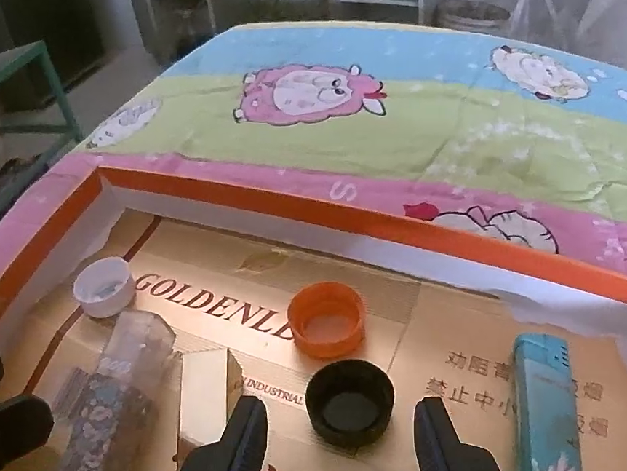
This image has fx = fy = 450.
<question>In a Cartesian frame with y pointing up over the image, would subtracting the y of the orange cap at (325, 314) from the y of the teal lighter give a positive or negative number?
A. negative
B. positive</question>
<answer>A</answer>
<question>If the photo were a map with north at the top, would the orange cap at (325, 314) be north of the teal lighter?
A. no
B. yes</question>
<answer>B</answer>
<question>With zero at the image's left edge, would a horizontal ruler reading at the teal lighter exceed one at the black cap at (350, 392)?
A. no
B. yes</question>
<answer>B</answer>
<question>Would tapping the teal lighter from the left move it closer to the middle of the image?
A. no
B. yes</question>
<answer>A</answer>
